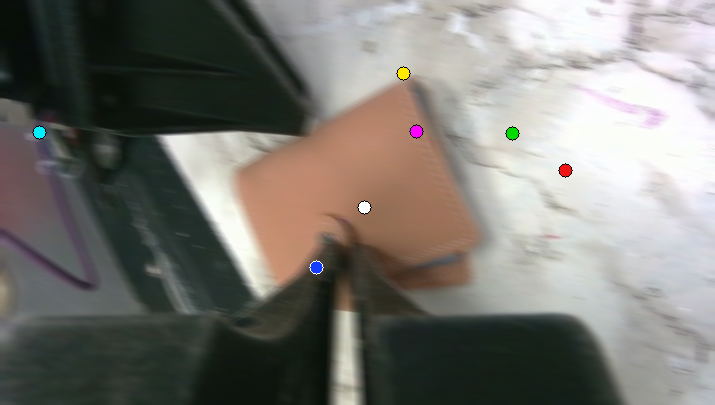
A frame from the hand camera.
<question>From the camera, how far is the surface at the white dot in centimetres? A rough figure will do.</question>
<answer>Around 14 centimetres.</answer>
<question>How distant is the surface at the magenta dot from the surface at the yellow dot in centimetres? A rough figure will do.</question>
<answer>Around 3 centimetres.</answer>
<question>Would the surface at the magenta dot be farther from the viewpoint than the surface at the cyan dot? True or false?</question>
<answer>False.</answer>
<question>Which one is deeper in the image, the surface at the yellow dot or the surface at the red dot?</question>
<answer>The surface at the yellow dot.</answer>
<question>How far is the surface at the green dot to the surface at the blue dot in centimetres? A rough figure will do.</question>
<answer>Around 8 centimetres.</answer>
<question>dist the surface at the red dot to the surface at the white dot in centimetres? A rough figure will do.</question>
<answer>Around 7 centimetres.</answer>
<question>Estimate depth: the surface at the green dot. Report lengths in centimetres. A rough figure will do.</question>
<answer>Around 13 centimetres.</answer>
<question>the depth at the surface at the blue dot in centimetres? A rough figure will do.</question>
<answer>Around 11 centimetres.</answer>
